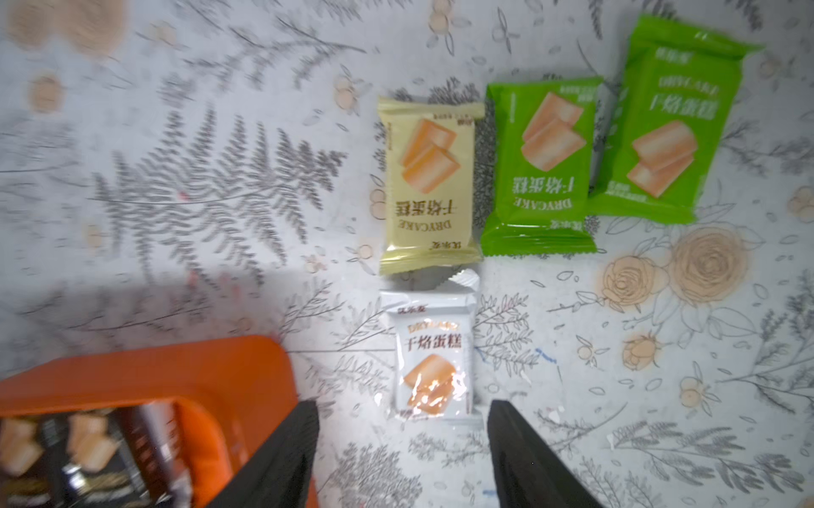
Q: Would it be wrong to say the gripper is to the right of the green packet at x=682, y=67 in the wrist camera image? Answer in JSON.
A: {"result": "yes"}
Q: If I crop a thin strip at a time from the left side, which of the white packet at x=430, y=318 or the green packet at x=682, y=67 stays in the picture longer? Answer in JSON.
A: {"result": "the green packet"}
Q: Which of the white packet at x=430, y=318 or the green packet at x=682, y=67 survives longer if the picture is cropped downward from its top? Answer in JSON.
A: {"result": "the white packet"}
